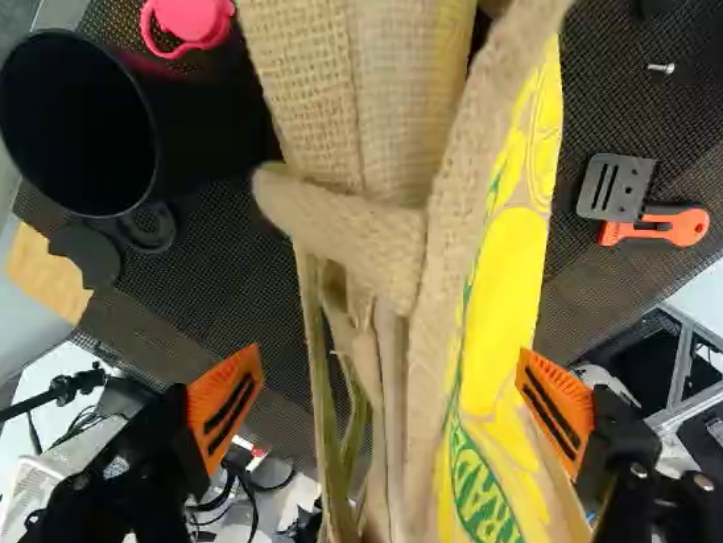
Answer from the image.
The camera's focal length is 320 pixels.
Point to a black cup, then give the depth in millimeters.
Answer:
78,123, 206 mm
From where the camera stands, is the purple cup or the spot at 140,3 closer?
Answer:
This photo doesn't show any purple cup.
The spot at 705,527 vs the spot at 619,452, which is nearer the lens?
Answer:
Of the two, the spot at 705,527 and the spot at 619,452, the one nearest the camera is the spot at 705,527.
